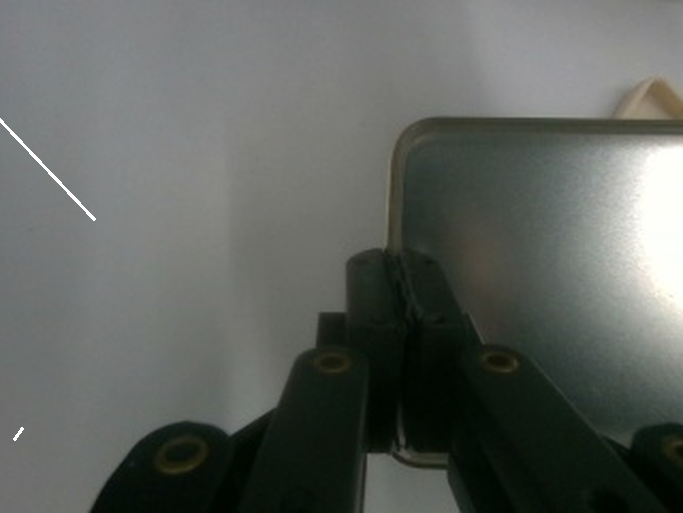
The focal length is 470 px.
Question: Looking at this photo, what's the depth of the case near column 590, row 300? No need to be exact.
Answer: 11 centimeters

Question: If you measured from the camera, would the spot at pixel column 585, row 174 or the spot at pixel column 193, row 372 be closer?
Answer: The spot at pixel column 585, row 174

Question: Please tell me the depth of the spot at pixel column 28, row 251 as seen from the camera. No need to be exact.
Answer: 15 centimeters

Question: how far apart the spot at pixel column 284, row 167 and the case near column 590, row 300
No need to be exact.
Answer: 12 centimeters

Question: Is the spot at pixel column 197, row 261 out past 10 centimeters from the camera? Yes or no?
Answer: Yes

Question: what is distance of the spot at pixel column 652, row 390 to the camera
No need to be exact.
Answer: 11 centimeters

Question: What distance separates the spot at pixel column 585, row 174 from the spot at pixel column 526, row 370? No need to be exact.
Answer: 5 centimeters

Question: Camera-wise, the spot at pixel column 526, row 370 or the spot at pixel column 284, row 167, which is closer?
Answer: The spot at pixel column 526, row 370

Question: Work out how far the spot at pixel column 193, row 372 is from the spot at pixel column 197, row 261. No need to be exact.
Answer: 4 centimeters

